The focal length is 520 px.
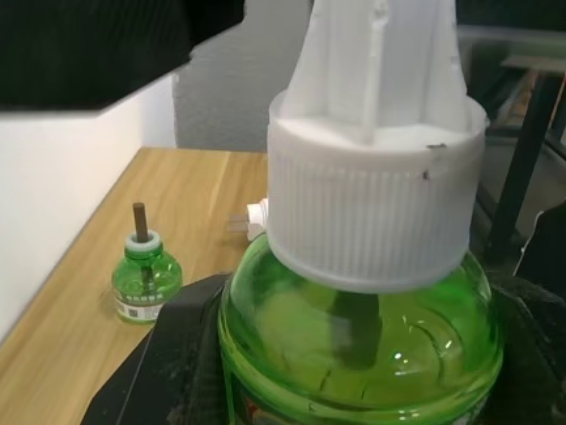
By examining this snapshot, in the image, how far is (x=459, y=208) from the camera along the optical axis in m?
0.060

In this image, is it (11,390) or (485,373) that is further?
(11,390)

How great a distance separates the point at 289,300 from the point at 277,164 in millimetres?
17

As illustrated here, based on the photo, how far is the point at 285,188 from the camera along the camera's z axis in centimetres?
6.2

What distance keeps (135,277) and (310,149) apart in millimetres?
308

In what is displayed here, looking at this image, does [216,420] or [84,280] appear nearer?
[216,420]

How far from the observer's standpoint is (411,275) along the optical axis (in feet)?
0.198

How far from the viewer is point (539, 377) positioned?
6.2cm

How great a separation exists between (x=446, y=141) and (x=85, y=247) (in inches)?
15.77

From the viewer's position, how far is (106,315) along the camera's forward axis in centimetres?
35.1

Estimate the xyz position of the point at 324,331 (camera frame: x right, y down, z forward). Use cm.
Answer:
(0.5, 1.5, 6.4)

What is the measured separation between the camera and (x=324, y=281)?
63mm

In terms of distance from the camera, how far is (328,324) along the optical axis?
0.064m

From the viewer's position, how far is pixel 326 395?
0.063 metres

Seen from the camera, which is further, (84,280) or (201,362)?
(84,280)

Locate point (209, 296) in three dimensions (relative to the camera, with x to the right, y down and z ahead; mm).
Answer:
(-11, 13, 78)

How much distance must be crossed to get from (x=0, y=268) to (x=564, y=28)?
0.324 meters

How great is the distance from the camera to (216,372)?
0.071 m

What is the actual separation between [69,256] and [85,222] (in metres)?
0.047

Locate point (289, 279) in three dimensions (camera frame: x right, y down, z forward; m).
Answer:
(0.001, 0.009, 0.067)

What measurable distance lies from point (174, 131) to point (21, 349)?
47.2 centimetres
